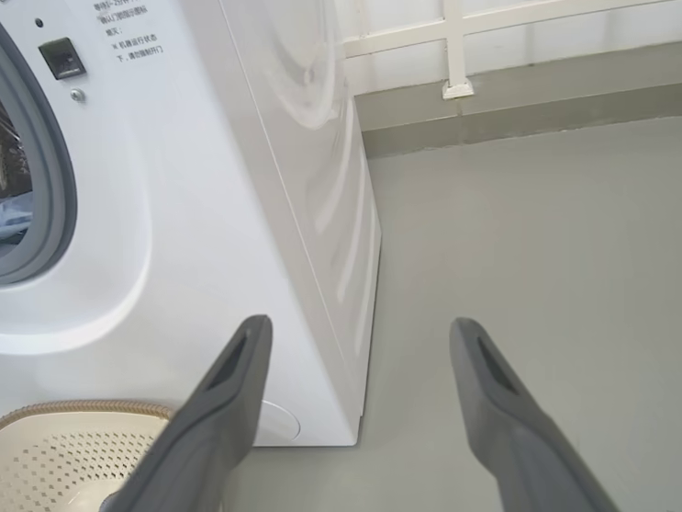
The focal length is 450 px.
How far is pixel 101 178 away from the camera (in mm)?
329

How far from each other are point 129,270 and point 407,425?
1.134ft

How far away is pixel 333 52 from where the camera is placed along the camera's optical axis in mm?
555

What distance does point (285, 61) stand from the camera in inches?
14.68

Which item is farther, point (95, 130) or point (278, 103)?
point (278, 103)

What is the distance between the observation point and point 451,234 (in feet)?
2.58

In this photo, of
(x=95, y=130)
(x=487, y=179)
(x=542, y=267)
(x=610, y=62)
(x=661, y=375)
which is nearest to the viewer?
(x=95, y=130)

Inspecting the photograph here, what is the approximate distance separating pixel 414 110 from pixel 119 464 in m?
0.90

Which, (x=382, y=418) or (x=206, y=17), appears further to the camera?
(x=382, y=418)

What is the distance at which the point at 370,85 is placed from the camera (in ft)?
3.75

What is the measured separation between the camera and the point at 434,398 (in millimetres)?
543

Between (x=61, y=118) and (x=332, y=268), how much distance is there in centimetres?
26.5

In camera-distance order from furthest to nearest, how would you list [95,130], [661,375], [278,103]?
1. [661,375]
2. [278,103]
3. [95,130]

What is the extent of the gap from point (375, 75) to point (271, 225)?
0.92 meters

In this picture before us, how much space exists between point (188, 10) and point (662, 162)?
870 mm

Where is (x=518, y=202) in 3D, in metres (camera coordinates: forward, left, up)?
(0.812, -0.320, 0.094)

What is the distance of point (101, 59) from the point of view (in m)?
0.26

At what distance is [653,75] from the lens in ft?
3.04

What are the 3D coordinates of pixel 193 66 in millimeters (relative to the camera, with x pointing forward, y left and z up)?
(252, 82, 105)

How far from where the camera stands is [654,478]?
41.6 centimetres

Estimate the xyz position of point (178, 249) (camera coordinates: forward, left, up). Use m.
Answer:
(0.339, 0.120, 0.004)

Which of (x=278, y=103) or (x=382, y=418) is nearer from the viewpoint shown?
(x=278, y=103)

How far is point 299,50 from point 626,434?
49.7cm
